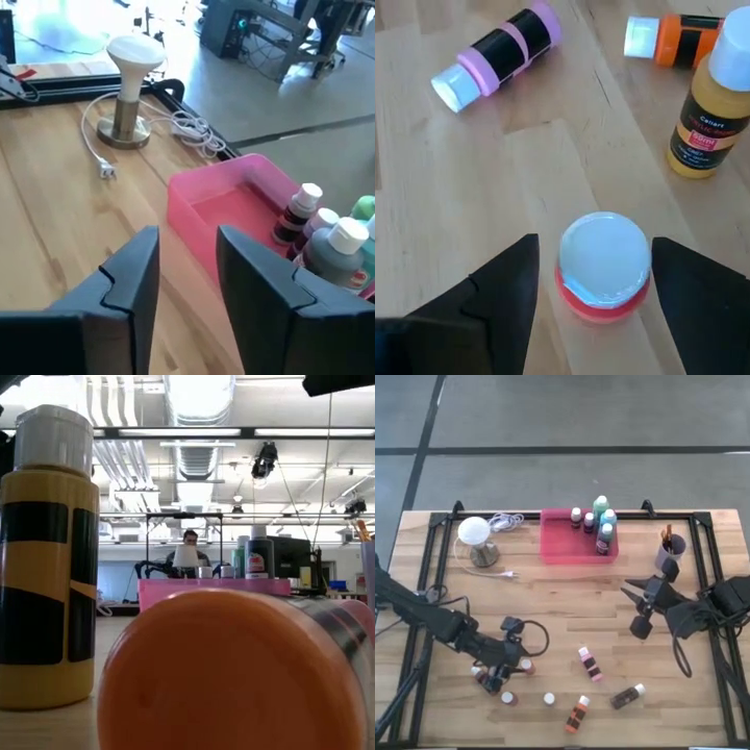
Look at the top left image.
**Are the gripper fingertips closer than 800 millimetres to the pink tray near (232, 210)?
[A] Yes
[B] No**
A

